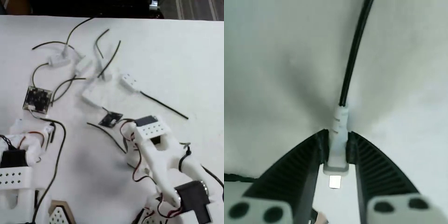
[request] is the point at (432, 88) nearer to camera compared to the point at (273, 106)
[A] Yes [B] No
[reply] A
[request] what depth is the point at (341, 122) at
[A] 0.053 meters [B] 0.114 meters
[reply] B
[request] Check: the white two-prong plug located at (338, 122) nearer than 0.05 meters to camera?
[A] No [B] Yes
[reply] A
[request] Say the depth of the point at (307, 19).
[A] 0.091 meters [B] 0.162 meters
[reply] A
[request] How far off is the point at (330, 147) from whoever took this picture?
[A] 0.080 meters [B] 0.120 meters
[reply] B
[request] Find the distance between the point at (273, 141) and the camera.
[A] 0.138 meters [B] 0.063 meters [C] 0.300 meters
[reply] A
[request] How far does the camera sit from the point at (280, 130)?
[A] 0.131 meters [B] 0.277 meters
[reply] A
